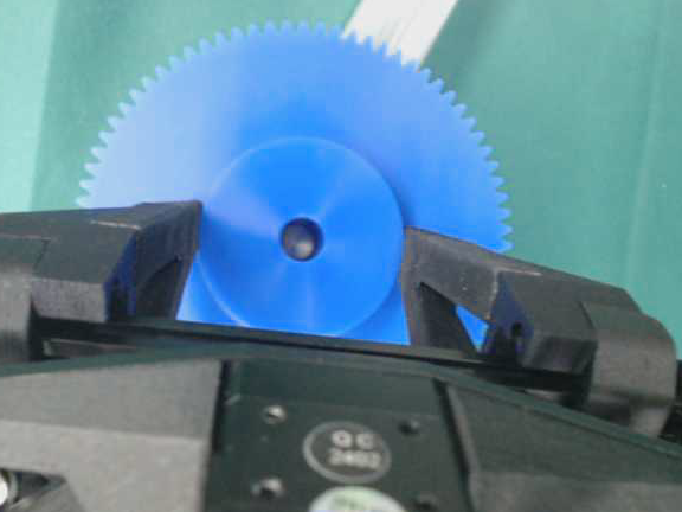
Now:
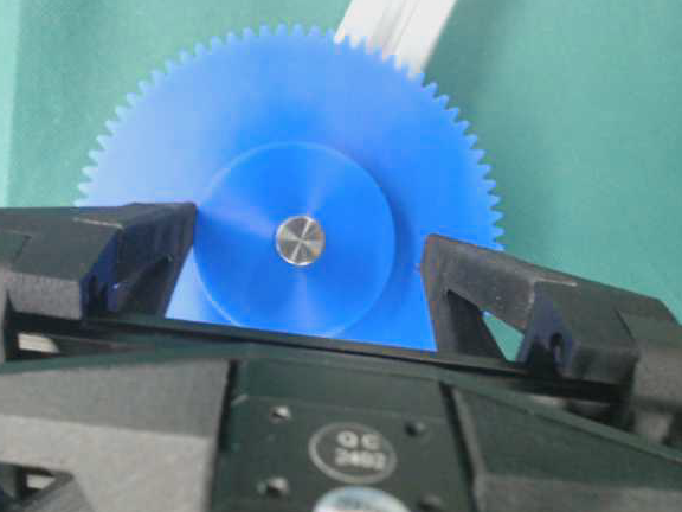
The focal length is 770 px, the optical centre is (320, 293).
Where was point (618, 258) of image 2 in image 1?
hidden
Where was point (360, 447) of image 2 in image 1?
moved
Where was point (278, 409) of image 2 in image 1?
moved
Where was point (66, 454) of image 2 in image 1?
moved
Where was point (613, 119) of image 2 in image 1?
[543, 157]
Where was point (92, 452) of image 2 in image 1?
moved
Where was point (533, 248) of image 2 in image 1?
hidden
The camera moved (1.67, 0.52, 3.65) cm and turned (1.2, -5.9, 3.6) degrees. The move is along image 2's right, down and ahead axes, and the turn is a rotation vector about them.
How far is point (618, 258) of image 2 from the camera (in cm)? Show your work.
Match in image 1: hidden, so can't triangulate
Depth: about 26.5 cm
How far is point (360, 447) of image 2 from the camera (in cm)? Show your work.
Match in image 1: it moved, so can't triangulate
Depth: about 8.3 cm
